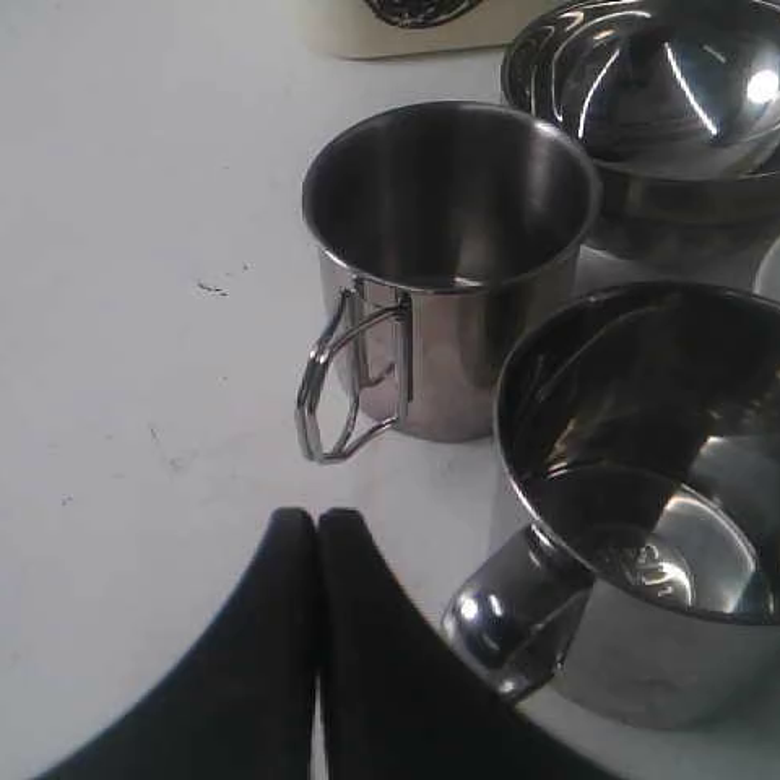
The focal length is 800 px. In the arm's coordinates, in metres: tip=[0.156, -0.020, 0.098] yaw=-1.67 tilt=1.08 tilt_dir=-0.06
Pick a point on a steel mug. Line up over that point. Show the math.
Steel mug: at (449, 212)
Spot straight below the gripper: (339, 751)
Offset right in the picture ≈ 0.044 m
Offset up in the picture ≈ 0.167 m
Picture right, in the arm's axes = (cos(yaw), sin(yaw)) = (cos(-1.67), sin(-1.67)) = (-0.099, -0.995)
Picture up, in the arm's axes = (-sin(yaw), cos(yaw)) = (0.995, -0.099)
Move = offset right × picture right + offset up × picture up = 0.044 × (-0.099, -0.995) + 0.167 × (0.995, -0.099) = (0.162, -0.060) m
New position = tip + move = (0.156, -0.020) + (0.162, -0.060) = (0.318, -0.080) m
Length of the move = √(0.162² + (-0.060)²) = 0.173 m
Lined up before the move (within 0.02 m)? 0.173 ≥ 0.02, so no
